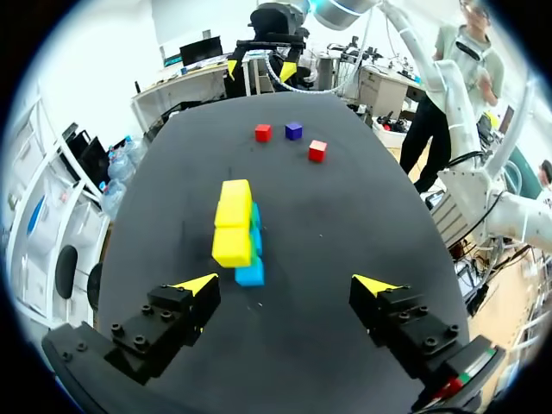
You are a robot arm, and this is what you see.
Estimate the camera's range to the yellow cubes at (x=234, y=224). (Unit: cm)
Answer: 17.7 centimeters.
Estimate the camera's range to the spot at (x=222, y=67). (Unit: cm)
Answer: 160.8 centimeters.
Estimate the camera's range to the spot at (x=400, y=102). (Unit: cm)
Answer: 143.7 centimeters.
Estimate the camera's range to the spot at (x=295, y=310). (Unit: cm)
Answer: 20.4 centimeters.
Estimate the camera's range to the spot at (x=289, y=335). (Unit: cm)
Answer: 18.5 centimeters.
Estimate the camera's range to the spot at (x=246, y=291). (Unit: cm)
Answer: 22.0 centimeters.
